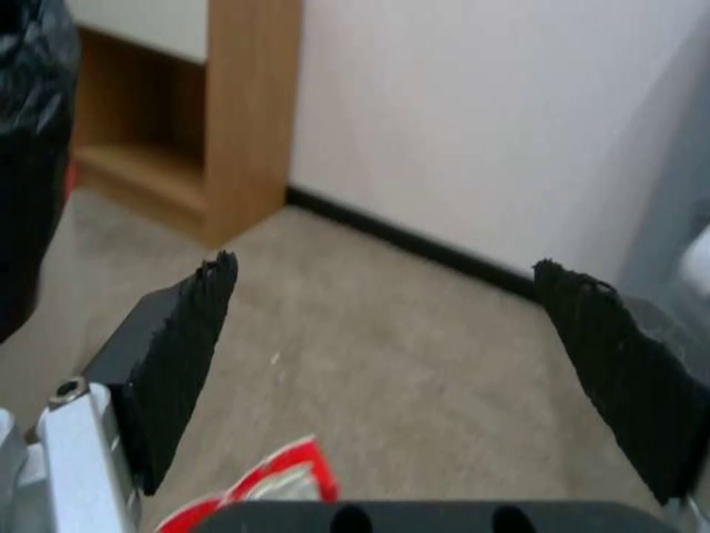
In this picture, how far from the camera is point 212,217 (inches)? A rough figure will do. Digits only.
29
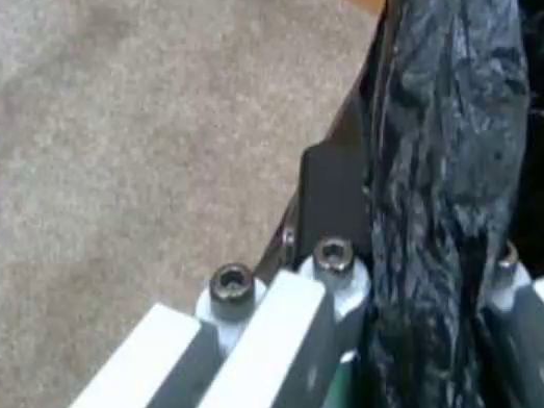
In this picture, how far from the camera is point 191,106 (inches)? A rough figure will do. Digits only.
21
